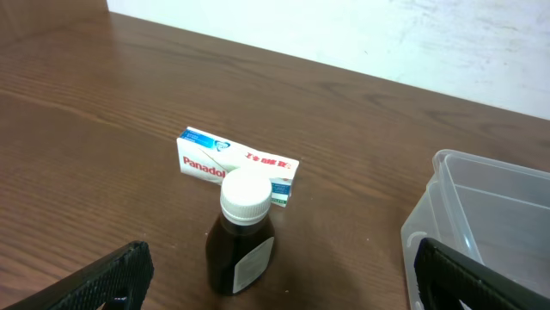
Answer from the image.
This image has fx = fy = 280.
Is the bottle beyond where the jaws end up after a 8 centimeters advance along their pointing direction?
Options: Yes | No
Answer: No
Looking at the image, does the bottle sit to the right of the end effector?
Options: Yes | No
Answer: No
